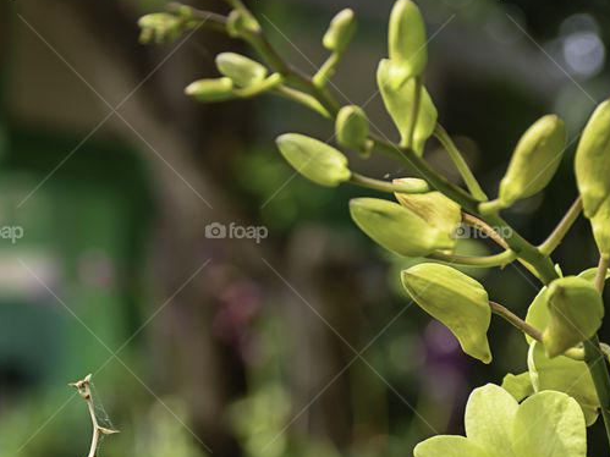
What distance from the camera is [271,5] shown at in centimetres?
393

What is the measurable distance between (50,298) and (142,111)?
2.89 meters

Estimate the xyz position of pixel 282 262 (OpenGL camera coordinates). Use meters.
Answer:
(-0.05, -0.08, -2.34)

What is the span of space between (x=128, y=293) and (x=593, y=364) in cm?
430

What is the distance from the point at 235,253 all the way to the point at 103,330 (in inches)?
79.6

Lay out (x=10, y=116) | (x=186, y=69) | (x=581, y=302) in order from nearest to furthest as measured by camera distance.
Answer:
(x=581, y=302)
(x=186, y=69)
(x=10, y=116)

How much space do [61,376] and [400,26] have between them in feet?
14.5

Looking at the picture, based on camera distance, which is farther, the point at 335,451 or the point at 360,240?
the point at 360,240

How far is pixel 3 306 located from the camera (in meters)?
5.05

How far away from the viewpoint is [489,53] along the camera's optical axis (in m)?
4.97

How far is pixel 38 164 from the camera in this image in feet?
13.9

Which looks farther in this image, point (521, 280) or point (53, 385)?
point (53, 385)

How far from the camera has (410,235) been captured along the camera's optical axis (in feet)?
1.10

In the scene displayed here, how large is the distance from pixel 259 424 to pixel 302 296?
445 mm

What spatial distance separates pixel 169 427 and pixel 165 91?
1.09 metres

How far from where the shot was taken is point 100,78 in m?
2.27

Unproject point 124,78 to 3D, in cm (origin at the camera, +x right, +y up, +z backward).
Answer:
(-38, 32, -214)

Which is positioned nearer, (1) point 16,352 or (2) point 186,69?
(2) point 186,69

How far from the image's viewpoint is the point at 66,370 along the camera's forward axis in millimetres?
4606

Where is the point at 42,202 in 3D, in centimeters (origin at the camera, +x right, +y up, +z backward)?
(-122, 12, -466)

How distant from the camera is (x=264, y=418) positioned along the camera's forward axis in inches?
101

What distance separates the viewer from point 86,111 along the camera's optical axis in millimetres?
4278

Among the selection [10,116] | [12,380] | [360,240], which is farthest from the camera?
[12,380]
